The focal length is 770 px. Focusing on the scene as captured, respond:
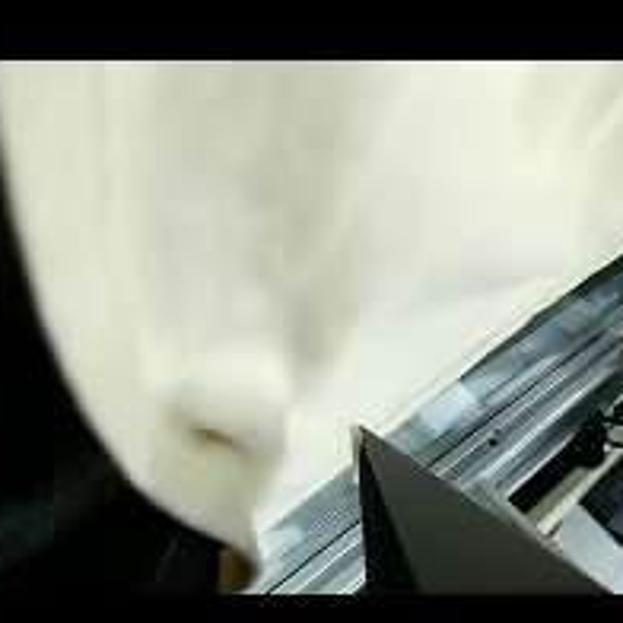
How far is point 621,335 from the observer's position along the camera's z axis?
1.587 feet

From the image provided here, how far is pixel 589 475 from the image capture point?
750mm

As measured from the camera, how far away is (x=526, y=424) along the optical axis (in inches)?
16.73

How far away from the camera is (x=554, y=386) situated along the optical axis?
43.7 cm

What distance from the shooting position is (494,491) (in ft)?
1.306
